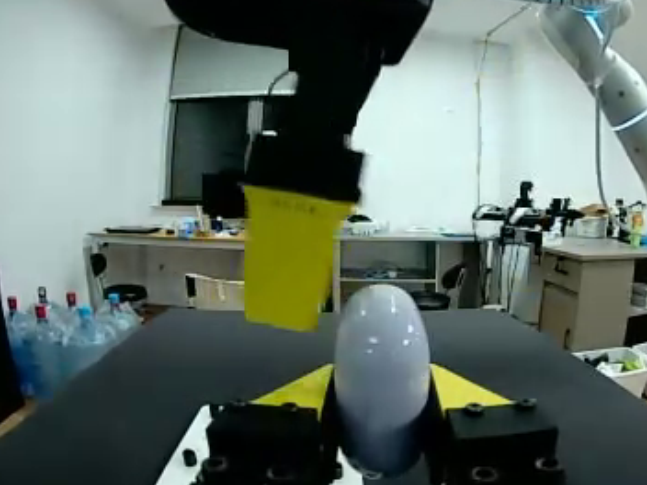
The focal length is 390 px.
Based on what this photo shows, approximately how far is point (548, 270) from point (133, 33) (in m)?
3.446

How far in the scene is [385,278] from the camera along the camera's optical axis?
2606mm

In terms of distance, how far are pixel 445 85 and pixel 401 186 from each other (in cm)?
89.8

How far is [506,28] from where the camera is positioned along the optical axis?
249.1cm

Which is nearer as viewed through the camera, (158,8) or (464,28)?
(158,8)

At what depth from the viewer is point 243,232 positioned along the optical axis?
2.525 meters

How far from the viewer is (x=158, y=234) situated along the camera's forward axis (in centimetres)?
235.4

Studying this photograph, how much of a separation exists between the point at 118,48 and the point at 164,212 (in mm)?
1374

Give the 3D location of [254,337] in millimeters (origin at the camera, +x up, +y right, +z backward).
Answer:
(-151, -112, -601)

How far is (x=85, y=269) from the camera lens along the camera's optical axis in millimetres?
2336

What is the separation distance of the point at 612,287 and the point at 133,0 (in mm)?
3611

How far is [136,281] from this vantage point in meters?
2.830

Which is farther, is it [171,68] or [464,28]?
[171,68]

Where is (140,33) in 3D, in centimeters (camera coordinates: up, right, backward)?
(172.0, -163.2, -269.7)

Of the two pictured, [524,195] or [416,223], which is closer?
[524,195]

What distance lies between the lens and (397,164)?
2.821 meters

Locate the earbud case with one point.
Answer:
(381, 353)

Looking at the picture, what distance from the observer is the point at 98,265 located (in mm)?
2140
